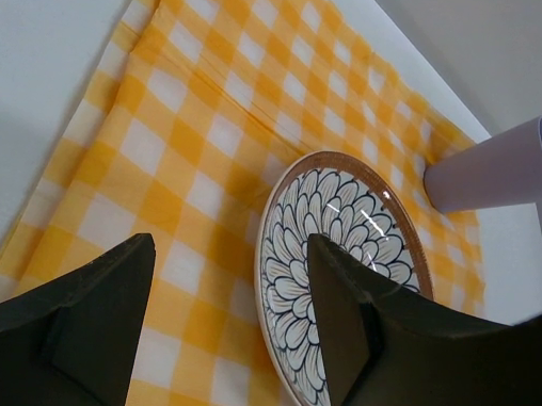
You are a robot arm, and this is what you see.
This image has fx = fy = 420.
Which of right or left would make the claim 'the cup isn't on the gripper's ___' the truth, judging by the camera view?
Left.
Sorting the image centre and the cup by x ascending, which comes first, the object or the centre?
The centre.
